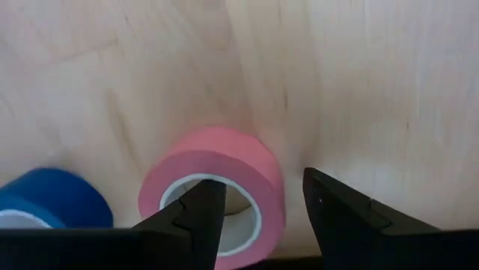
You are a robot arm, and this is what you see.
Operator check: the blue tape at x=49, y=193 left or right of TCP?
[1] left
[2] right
[1] left
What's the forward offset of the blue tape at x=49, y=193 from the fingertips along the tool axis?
0.9cm
